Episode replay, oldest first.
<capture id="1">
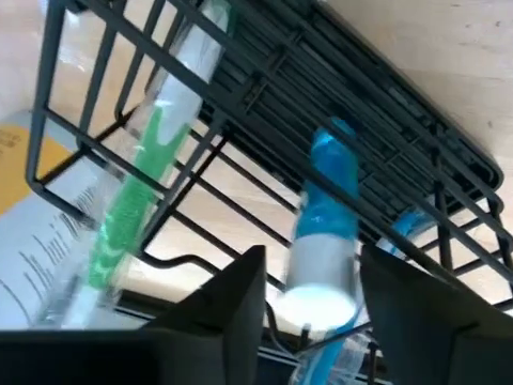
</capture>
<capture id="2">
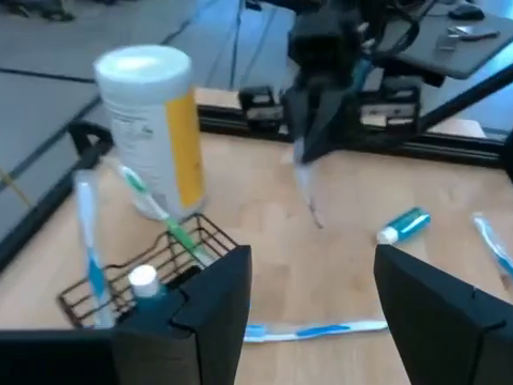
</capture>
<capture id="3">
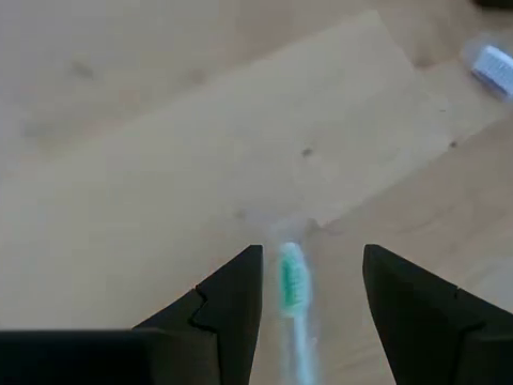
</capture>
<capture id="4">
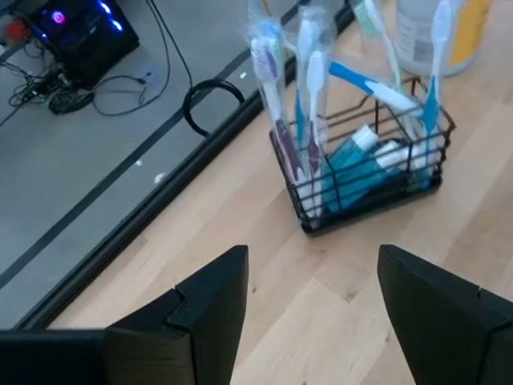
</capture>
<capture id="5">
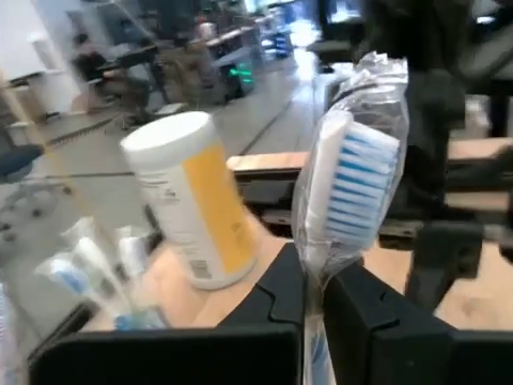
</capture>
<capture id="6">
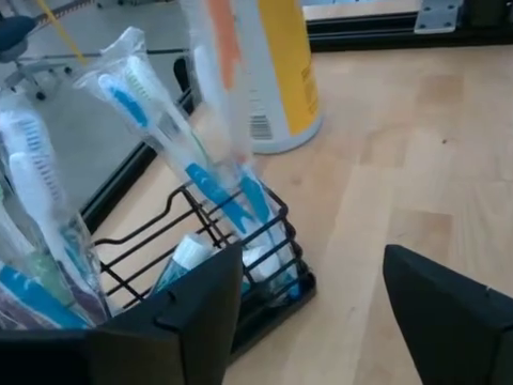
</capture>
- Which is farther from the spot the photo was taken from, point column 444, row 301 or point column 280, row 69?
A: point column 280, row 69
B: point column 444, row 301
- A
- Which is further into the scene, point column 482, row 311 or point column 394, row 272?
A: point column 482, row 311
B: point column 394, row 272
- B
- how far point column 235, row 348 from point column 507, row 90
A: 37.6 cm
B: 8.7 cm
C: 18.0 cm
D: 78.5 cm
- A
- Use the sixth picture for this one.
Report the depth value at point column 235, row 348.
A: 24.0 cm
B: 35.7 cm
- A
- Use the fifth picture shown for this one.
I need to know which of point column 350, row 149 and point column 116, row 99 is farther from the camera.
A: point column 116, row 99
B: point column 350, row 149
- A
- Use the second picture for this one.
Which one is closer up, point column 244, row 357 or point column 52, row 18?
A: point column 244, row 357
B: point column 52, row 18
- A
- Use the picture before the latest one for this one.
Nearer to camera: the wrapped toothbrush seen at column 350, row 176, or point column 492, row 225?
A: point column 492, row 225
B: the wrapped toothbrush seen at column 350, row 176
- B
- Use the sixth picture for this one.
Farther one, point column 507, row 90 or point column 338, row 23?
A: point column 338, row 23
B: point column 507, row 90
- A
